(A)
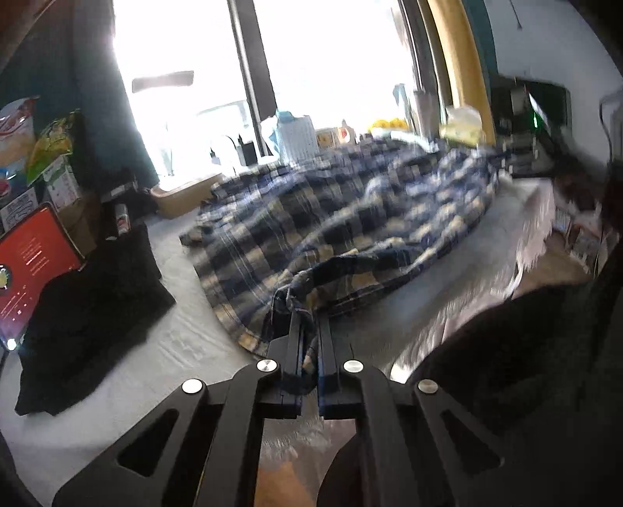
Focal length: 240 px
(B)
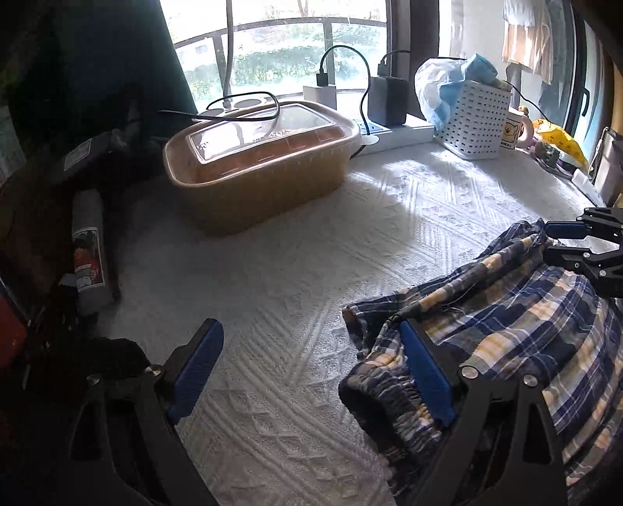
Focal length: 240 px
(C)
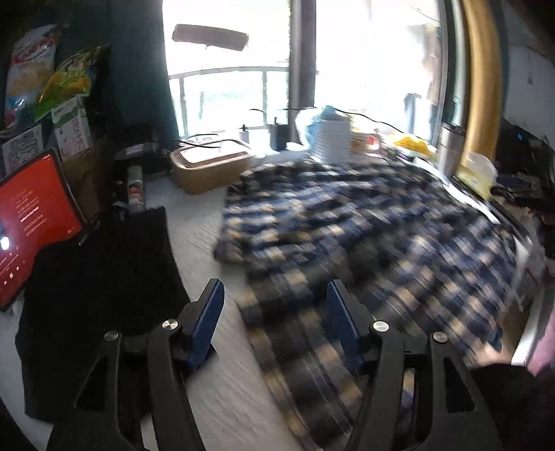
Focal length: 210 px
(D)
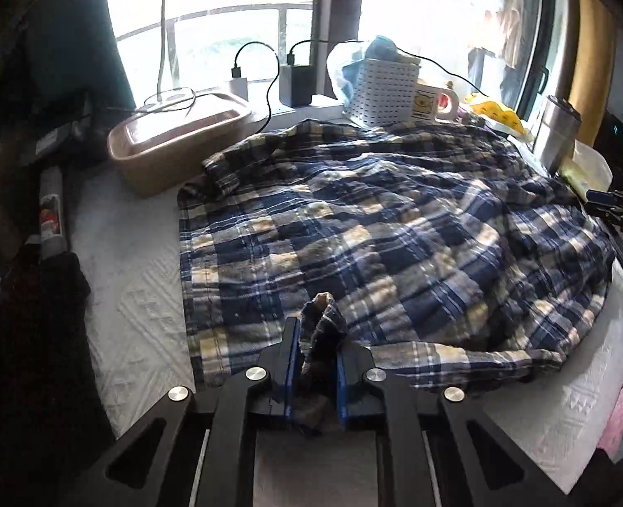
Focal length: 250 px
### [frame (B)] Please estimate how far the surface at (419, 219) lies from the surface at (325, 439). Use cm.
17.2

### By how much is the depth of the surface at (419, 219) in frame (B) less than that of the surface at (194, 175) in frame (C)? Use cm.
16.1

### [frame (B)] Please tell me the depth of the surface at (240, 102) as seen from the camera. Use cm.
22.2

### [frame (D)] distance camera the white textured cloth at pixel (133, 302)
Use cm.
14.4

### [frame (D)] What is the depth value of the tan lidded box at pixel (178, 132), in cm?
20.4

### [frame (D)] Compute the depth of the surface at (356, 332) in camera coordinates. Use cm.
12.6

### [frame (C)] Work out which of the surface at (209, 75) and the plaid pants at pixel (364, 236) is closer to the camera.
plaid pants at pixel (364, 236)

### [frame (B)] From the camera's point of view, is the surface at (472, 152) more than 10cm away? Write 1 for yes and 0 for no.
1

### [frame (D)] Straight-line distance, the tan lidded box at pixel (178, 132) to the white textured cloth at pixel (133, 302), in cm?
16.4

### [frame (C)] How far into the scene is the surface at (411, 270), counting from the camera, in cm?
20.5

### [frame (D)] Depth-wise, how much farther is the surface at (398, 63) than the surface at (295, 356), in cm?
17.6

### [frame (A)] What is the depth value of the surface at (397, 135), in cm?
56.0

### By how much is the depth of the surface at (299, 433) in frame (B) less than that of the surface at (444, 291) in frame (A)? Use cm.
6.7

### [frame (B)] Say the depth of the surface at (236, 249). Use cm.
17.0

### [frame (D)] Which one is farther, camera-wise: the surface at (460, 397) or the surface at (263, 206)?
surface at (263, 206)

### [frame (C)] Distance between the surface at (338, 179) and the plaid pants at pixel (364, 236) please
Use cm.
20.9

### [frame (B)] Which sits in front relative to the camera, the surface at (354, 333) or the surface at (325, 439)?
surface at (325, 439)

